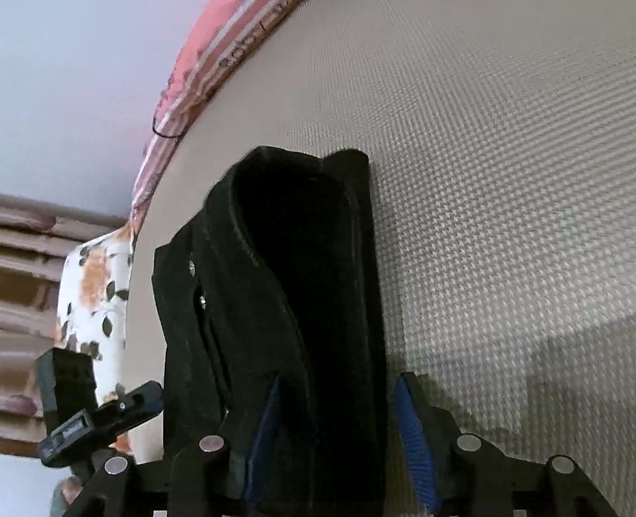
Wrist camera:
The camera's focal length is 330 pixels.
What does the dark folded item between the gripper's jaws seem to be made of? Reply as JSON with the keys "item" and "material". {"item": "dark folded garment", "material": "woven fabric, possibly denim"}
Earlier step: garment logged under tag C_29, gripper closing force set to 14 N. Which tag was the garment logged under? The garment was logged under tag C_29.
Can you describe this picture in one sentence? A gripper with blue-padded jaws reaches toward a folded dark garment lying on a beige textured surface, with a flowered fabric, a pink fabric and draped brownish cloth in the background.
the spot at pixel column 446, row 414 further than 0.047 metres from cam yes
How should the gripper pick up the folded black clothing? Close the jaws firmly over several layers of the cloth and lift slowly so that it stays folded.
